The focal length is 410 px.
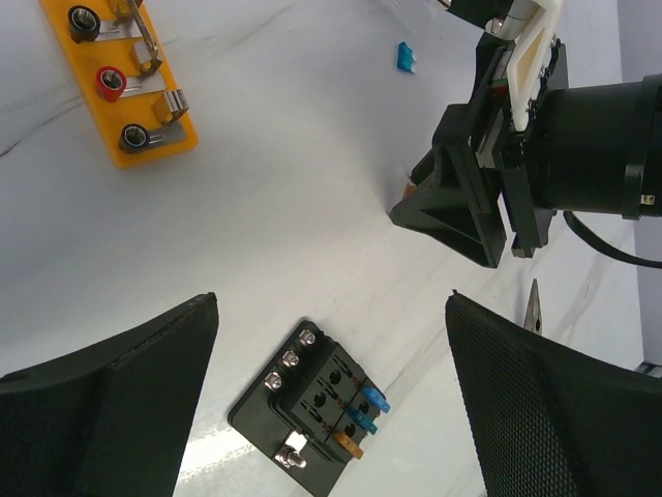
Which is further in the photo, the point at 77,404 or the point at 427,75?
the point at 427,75

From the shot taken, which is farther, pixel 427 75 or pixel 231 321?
pixel 427 75

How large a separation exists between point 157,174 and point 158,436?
12.5 centimetres

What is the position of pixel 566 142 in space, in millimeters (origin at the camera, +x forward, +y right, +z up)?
(174, 102, 47)

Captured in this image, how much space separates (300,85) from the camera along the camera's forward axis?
0.239 meters

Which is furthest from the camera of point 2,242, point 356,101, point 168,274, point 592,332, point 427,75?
point 592,332

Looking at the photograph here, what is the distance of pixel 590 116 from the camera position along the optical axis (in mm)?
170

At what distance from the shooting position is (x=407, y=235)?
28.4 centimetres

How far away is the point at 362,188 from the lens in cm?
26.2

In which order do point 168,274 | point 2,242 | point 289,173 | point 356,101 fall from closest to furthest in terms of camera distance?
point 2,242 < point 168,274 < point 289,173 < point 356,101

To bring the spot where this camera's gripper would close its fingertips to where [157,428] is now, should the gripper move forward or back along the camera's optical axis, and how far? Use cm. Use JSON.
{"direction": "back", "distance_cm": 4.7}

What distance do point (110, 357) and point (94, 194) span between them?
11.2cm

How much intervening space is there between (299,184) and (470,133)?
0.334 ft

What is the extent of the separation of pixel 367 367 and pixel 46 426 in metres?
0.212

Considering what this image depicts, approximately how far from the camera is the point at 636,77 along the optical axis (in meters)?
0.552

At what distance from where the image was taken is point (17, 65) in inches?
6.26

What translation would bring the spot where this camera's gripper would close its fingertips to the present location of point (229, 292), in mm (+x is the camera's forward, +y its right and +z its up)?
(56, -46, -3)

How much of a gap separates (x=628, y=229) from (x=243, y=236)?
547mm

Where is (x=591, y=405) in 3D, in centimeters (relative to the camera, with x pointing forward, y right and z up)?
(6.6, 4.3, -2.5)

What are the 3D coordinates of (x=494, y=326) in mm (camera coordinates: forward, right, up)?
(109, 44, -21)

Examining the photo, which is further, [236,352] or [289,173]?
[289,173]

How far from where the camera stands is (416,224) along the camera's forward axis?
0.265 meters

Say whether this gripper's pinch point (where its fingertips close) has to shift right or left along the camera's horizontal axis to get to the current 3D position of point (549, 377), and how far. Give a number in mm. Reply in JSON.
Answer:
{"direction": "right", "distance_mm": 49}

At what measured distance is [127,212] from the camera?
0.181 metres

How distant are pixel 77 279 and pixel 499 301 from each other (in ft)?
1.016

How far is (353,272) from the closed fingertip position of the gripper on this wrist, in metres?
0.106

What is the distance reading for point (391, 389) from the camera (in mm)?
271
